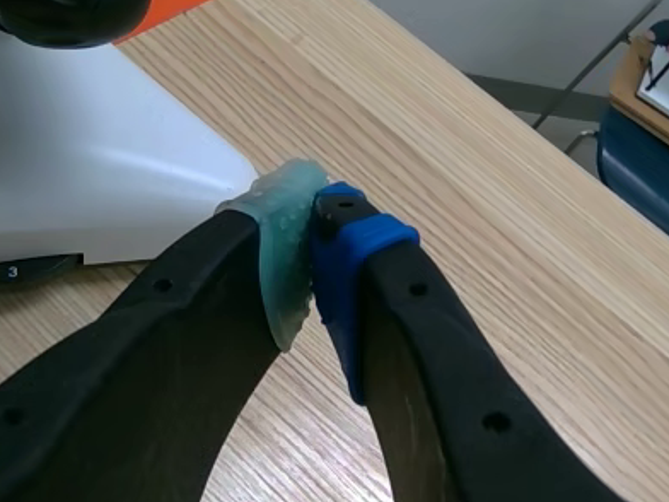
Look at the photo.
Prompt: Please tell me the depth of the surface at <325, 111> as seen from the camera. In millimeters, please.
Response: The depth of the surface at <325, 111> is 351 millimetres.

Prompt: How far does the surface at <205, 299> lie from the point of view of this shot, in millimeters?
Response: The camera is separated from the surface at <205, 299> by 94 millimetres.

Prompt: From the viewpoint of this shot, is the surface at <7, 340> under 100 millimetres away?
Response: no

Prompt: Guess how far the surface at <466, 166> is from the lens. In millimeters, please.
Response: The camera is separated from the surface at <466, 166> by 359 millimetres.

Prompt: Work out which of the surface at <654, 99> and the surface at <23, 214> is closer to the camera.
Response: Weighing the surface at <654, 99> against the surface at <23, 214> for camera distance, the nearer is the surface at <23, 214>.

